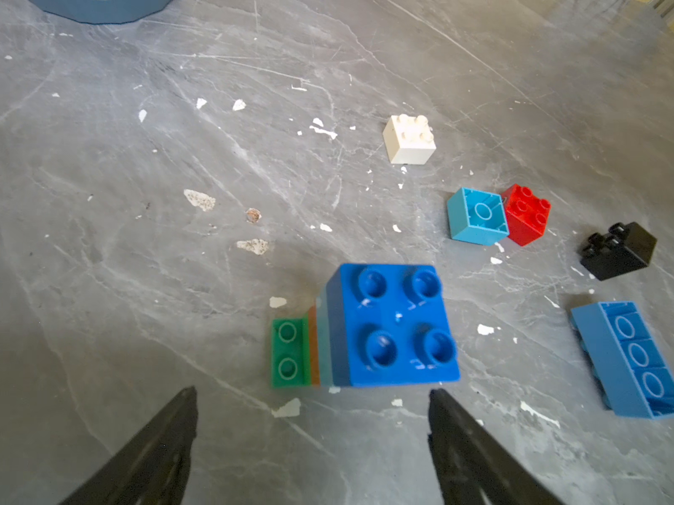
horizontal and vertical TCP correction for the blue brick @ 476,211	0.120 m right / 0.017 m up.
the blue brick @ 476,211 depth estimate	0.201 m.
